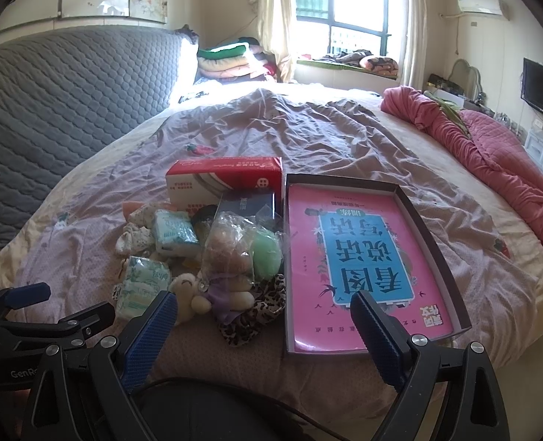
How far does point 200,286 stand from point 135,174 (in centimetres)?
38.8

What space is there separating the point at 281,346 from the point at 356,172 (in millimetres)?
380

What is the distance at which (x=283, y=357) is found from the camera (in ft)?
0.650

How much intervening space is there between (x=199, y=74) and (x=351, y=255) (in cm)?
193.3

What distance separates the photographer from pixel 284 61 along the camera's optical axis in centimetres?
217.1

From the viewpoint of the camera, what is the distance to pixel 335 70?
7.917 feet

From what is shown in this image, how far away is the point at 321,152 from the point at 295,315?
16.94 inches

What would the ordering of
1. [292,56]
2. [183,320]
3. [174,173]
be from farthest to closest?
[292,56] → [174,173] → [183,320]

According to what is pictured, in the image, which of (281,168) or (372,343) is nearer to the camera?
(372,343)

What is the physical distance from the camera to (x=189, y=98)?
1.221 m

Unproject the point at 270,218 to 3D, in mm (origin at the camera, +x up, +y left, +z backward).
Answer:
(2, 2, -265)

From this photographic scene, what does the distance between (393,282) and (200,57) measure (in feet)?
6.779

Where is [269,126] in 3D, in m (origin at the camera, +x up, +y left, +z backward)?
(0.285, 0.006, -0.655)

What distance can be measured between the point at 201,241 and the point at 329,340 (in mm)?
195

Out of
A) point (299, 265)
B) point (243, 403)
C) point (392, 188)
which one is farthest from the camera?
point (392, 188)

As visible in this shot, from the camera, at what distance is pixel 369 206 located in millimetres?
381

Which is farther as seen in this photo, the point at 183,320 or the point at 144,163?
the point at 144,163

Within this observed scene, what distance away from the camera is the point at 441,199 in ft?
1.360

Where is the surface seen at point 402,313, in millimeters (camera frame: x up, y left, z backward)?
(-109, -158, -225)

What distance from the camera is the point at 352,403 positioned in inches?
6.76

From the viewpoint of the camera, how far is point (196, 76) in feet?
5.010

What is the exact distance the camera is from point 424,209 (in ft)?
1.238
